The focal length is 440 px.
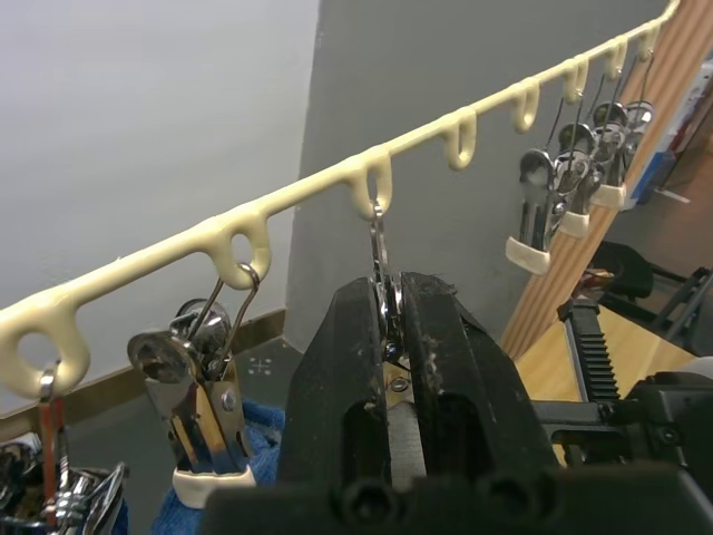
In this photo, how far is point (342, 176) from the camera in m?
0.107

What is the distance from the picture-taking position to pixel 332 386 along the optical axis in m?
0.068

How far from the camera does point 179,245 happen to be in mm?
99

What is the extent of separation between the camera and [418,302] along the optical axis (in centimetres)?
8.4

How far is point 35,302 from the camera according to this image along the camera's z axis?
8.8cm

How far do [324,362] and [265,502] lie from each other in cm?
2.7

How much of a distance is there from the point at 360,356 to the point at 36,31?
752 millimetres

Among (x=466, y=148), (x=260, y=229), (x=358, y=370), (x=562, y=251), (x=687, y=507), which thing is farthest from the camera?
(x=562, y=251)

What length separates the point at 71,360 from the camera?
0.089 m

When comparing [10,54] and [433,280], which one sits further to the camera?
[10,54]

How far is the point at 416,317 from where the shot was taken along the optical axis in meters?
0.080

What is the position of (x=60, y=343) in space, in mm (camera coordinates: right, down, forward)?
(-61, 16, 88)

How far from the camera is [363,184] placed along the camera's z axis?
0.359ft

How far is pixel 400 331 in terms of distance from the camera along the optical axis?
9.3 centimetres

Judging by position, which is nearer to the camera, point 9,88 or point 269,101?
point 9,88

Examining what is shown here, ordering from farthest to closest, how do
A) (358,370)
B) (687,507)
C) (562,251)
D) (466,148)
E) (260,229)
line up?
(562,251) > (466,148) > (260,229) > (358,370) > (687,507)

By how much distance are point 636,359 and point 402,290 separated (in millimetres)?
486

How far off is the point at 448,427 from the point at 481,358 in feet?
0.045

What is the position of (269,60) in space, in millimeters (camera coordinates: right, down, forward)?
(-177, -394, 836)

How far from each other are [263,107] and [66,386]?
86.7cm

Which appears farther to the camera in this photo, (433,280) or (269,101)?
(269,101)

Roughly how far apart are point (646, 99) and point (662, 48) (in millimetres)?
38

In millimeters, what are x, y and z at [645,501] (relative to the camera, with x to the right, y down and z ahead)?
(29, 24, 45)
